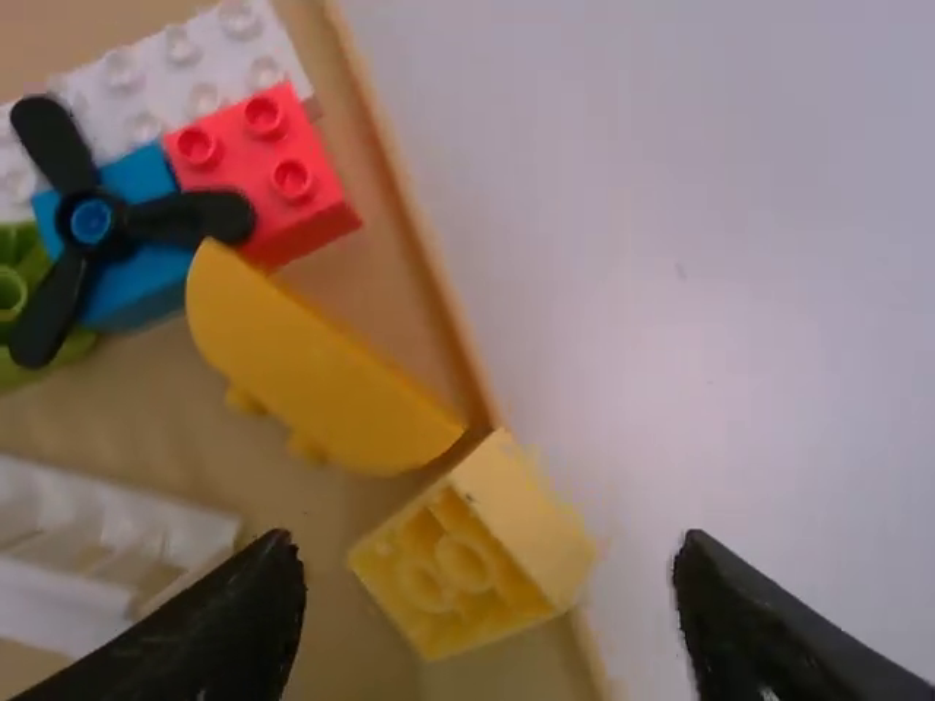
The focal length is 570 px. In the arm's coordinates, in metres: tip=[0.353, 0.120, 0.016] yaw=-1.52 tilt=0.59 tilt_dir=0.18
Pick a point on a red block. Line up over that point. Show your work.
Red block: pixel (257, 146)
Where the gripper would land: (489, 546)
Error right in the image ≈ -0.053 m
Error up in the image ≈ 0.085 m
Image right, in the arm's axes = (cos(yaw), sin(yaw)) = (cos(-1.52), sin(-1.52)) = (0.051, -0.999)
Image up, in the arm's axes = (-sin(yaw), cos(yaw)) = (0.999, 0.051)
Move = error right × image right + error up × image up = -0.053 × (0.051, -0.999) + 0.085 × (0.999, 0.051) = (0.082, 0.057) m
Target = tip + move = (0.353, 0.120) + (0.082, 0.057) = (0.435, 0.177) m
Distance to move = √(0.082² + 0.057²) = 0.100 m
Lined up before the move (within 0.02 m)? 0.100 ≥ 0.02, so no
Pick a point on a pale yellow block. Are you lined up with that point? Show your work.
Pale yellow block: pixel (485, 555)
Where the gripper would land: (489, 546)
Error right in the image ≈ -0.001 m
Error up in the image ≈ -0.003 m
Image right, in the arm's axes = (cos(yaw), sin(yaw)) = (cos(-1.52), sin(-1.52)) = (0.051, -0.999)
Image up, in the arm's axes = (-sin(yaw), cos(yaw)) = (0.999, 0.051)
Move = error right × image right + error up × image up = -0.001 × (0.051, -0.999) + (-0.003) × (0.999, 0.051) = (-0.003, 0.001) m
Target = tip + move = (0.353, 0.120) + (-0.003, 0.001) = (0.350, 0.121) m
Distance to move = √((-0.003)² + 0.001²) = 0.003 m
Lined up (within 0.02 m)? 0.003 < 0.02, so yes
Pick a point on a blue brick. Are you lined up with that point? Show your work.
Blue brick: pixel (138, 291)
Where the gripper would land: (489, 546)
Error right in the image ≈ -0.078 m
Error up in the image ≈ 0.053 m
Image right, in the arm's axes = (cos(yaw), sin(yaw)) = (cos(-1.52), sin(-1.52)) = (0.051, -0.999)
Image up, in the arm's axes = (-sin(yaw), cos(yaw)) = (0.999, 0.051)
Move = error right × image right + error up × image up = -0.078 × (0.051, -0.999) + 0.053 × (0.999, 0.051) = (0.049, 0.081) m
Target = tip + move = (0.353, 0.120) + (0.049, 0.081) = (0.402, 0.201) m
Distance to move = √(0.049² + 0.081²) = 0.095 m
Lined up (within 0.02 m)? 0.095 ≥ 0.02, so no
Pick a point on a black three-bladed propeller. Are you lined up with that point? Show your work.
Black three-bladed propeller: pixel (98, 227)
Where the gripper would land: (489, 546)
Error right in the image ≈ -0.085 m
Error up in the image ≈ 0.065 m
Image right, in the arm's axes = (cos(yaw), sin(yaw)) = (cos(-1.52), sin(-1.52)) = (0.051, -0.999)
Image up, in the arm's axes = (-sin(yaw), cos(yaw)) = (0.999, 0.051)
Move = error right × image right + error up × image up = -0.085 × (0.051, -0.999) + 0.065 × (0.999, 0.051) = (0.061, 0.088) m
Target = tip + move = (0.353, 0.120) + (0.061, 0.088) = (0.414, 0.208) m
Distance to move = √(0.061² + 0.088²) = 0.107 m
Lined up (within 0.02 m)? 0.107 ≥ 0.02, so no
